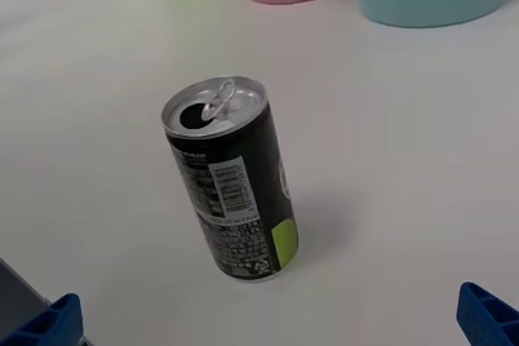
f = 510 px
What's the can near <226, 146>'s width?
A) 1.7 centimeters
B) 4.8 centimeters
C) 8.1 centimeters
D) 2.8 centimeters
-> B
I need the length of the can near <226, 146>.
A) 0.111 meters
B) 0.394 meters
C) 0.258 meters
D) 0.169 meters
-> A
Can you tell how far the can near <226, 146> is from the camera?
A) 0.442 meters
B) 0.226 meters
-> B
